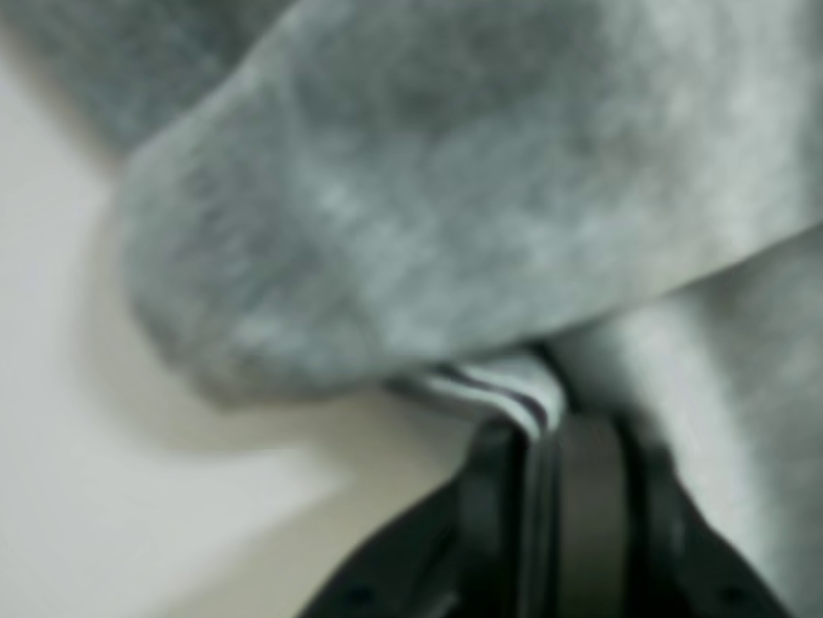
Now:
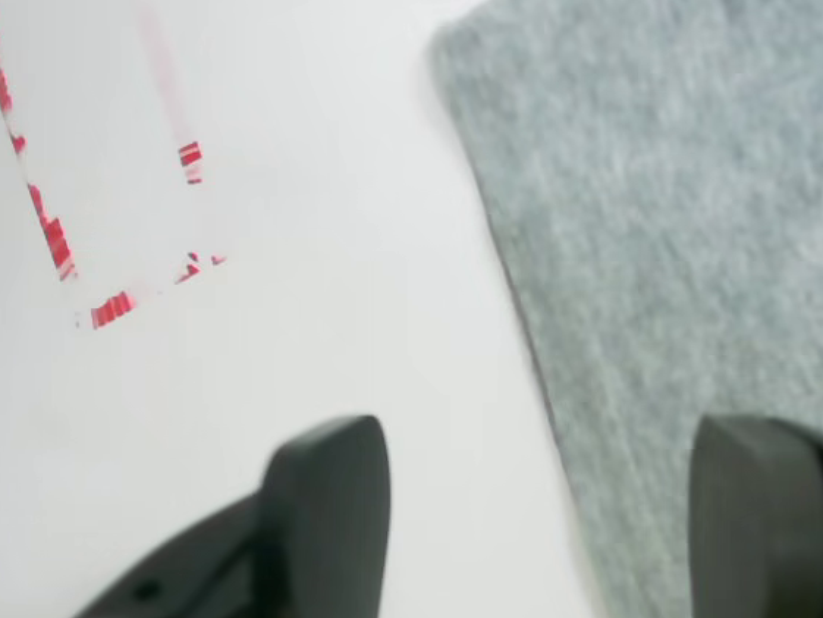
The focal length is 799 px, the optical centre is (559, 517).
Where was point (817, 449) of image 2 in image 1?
on the gripper
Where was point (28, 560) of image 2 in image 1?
out of view
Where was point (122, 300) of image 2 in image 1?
out of view
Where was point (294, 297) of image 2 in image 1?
out of view
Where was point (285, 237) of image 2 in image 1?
out of view
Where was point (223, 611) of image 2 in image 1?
on the gripper
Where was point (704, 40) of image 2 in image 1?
out of view
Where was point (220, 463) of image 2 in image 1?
out of view
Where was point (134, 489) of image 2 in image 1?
out of view
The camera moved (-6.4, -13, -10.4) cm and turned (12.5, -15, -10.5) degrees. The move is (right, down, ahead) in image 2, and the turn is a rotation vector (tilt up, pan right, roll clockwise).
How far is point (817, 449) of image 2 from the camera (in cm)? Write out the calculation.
Same point in image 1: it moves with the camera, so can't triangulate
Depth ≈ 8.9 cm
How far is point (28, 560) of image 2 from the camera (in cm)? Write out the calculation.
Same point in image 1: out of view, so can't triangulate
Depth ≈ 34.3 cm
